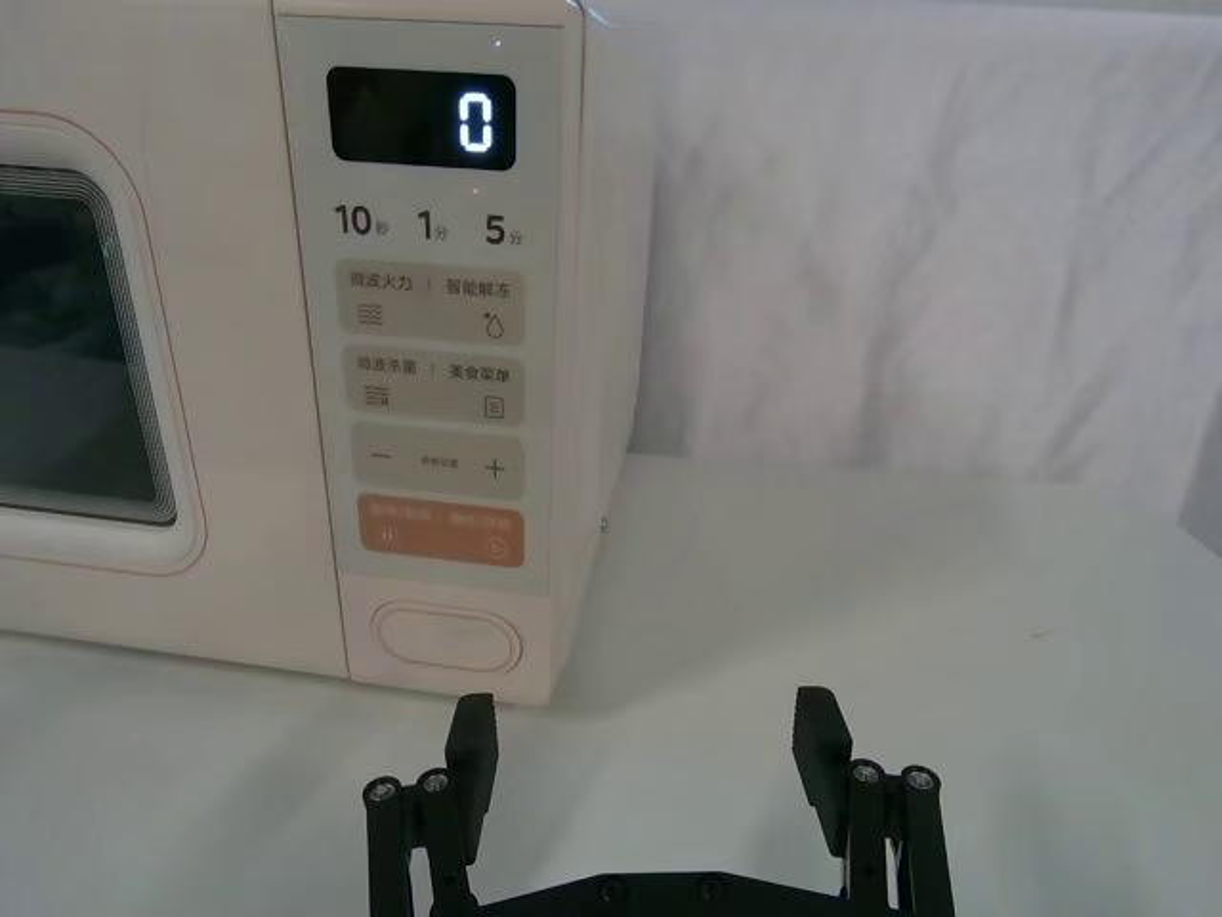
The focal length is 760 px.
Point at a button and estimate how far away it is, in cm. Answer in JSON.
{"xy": [392, 457], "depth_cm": 25.0}
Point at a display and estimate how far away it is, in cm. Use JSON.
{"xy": [392, 115], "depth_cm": 20.5}
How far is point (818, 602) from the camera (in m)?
0.386
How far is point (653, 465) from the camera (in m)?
0.522
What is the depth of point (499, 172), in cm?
20.8
